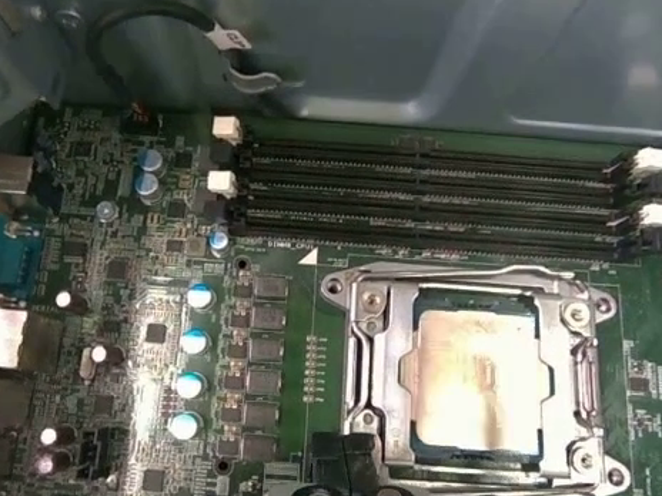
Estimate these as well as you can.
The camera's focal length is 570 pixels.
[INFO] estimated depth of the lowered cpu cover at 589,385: 7.4 inches
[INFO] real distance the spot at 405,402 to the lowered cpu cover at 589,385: 2.4 inches
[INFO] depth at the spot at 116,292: 7.5 inches
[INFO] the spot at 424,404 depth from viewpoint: 7.1 inches
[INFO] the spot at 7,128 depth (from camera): 7.2 inches
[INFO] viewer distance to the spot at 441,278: 7.7 inches
